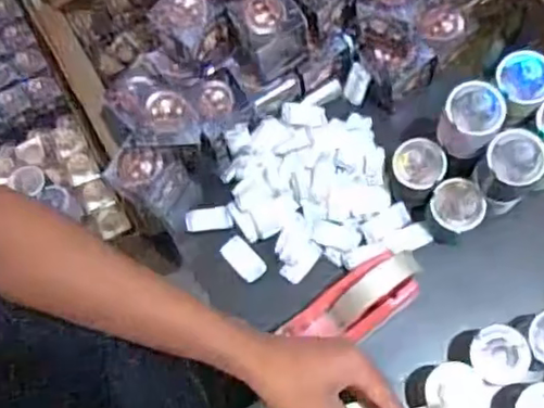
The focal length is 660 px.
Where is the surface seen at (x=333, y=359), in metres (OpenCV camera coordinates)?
(0.050, 0.126, 0.523)

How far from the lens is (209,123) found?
28.30 inches

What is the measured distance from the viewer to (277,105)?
0.75m

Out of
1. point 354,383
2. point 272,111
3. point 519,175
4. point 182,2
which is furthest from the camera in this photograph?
point 272,111

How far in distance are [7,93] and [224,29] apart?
2.577 ft

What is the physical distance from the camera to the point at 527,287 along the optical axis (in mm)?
701

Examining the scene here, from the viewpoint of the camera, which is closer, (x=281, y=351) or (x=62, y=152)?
(x=281, y=351)

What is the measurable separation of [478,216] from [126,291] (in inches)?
14.31

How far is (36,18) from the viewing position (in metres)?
1.43

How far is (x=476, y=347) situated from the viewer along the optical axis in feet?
2.06

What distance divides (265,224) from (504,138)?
267mm

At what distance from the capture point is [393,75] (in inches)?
28.53

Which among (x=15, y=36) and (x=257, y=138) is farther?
(x=15, y=36)

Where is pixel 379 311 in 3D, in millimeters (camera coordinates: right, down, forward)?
(105, 106, 632)

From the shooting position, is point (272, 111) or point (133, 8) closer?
point (272, 111)

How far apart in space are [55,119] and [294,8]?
774mm

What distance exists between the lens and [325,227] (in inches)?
28.42

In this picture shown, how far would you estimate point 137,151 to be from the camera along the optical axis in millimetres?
699

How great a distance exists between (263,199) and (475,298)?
0.26 metres

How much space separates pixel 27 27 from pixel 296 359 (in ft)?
3.60

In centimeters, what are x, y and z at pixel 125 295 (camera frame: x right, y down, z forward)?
(-10.8, 6.8, 48.9)

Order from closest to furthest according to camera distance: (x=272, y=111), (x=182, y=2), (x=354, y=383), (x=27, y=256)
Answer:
1. (x=27, y=256)
2. (x=354, y=383)
3. (x=182, y=2)
4. (x=272, y=111)

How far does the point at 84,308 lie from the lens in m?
0.49
